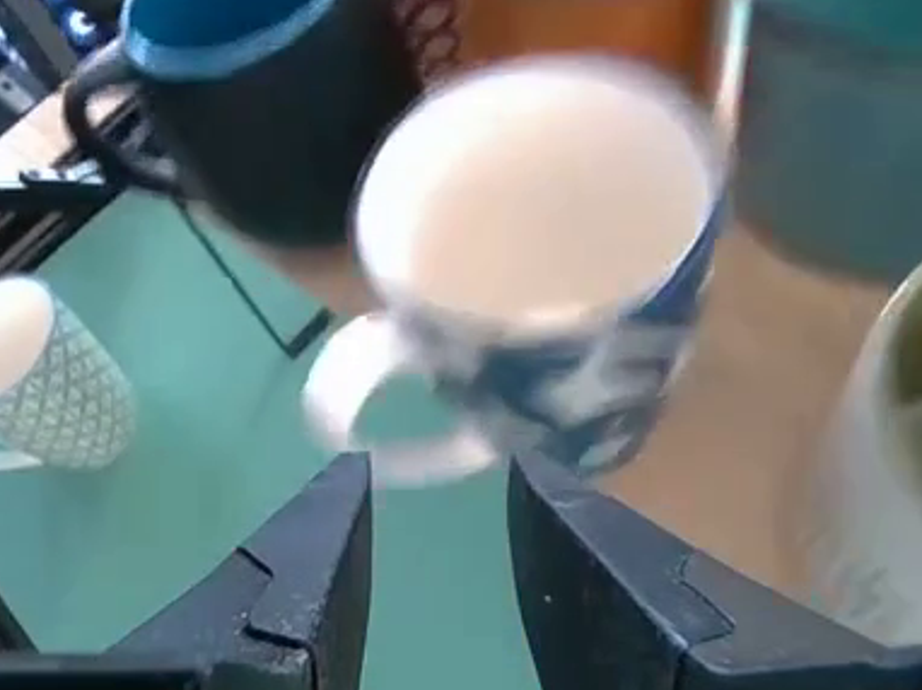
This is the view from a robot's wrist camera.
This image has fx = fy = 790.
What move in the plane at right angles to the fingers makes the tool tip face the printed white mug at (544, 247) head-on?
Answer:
right 2.7 cm and up 1.8 cm
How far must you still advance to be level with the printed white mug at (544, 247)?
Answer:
~8.1 cm
